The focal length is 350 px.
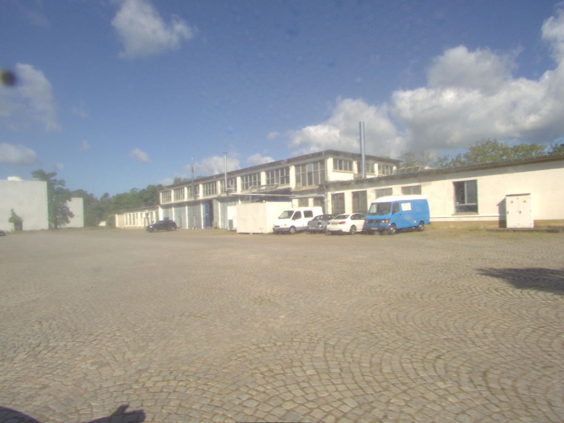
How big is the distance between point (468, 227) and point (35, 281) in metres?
24.8

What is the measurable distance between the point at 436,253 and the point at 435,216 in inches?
590

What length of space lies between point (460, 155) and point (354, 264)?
71401mm

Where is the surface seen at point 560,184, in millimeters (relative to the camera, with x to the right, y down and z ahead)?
(16133, -1476, 20700)

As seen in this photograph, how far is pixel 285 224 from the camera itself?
27.7 metres

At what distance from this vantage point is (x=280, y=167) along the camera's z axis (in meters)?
39.3

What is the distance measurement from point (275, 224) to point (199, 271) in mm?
19246

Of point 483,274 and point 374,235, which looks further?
point 374,235

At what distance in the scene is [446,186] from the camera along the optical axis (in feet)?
83.5

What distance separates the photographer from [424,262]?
10.2m

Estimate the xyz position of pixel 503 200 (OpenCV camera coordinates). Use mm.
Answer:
(14244, -654, 22824)

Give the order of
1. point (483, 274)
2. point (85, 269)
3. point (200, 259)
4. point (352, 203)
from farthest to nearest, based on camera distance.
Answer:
point (352, 203)
point (200, 259)
point (85, 269)
point (483, 274)

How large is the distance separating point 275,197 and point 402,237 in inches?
596

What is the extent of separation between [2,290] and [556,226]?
1025 inches

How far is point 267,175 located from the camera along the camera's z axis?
136ft

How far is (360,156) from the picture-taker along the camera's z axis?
36.7m

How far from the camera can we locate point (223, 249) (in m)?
16.0

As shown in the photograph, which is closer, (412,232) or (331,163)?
(412,232)

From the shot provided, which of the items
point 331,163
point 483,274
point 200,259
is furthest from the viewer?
point 331,163

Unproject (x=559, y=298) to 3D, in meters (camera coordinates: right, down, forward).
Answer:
(4.84, 1.46, 6.18)

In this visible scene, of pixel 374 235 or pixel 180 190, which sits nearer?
pixel 374 235

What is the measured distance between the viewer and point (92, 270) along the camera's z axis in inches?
407

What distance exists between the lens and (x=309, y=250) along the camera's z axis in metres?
13.9
